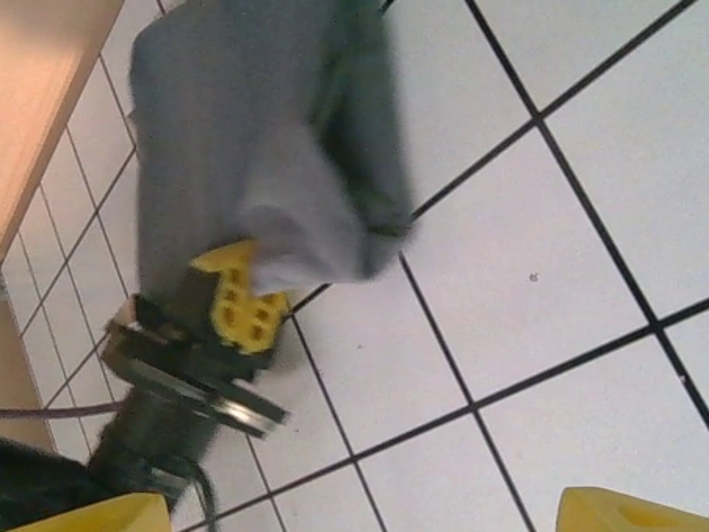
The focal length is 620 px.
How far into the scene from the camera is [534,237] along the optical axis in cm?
27.6

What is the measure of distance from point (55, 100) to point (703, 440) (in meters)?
0.60

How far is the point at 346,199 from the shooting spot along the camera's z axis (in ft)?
1.00

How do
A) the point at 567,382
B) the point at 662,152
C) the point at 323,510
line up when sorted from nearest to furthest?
the point at 662,152 → the point at 567,382 → the point at 323,510

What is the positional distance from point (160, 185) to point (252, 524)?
26.1cm

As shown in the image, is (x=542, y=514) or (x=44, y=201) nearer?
(x=542, y=514)

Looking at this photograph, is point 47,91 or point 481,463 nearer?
point 481,463

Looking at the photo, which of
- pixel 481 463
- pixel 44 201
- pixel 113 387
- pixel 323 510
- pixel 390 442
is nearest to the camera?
pixel 481 463

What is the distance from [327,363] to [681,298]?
207 millimetres

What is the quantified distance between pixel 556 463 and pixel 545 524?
32 mm

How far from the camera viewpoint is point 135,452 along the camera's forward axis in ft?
1.03

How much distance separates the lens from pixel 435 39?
30.2 centimetres

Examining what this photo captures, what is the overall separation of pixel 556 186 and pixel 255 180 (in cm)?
15.5

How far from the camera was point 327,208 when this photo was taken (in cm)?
30.8

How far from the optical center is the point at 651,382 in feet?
0.81

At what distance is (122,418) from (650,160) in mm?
280

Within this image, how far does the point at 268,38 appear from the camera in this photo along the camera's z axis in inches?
12.99

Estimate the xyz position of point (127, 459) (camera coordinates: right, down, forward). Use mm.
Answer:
(-118, 100, 314)

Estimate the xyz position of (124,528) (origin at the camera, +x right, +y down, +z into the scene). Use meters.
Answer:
(-0.029, 0.033, 0.076)

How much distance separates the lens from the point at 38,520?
0.903 feet

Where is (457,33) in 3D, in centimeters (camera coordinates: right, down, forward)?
(4.8, -10.8, 29.4)

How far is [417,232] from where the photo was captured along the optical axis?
0.32 m

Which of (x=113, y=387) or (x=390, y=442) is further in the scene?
(x=113, y=387)
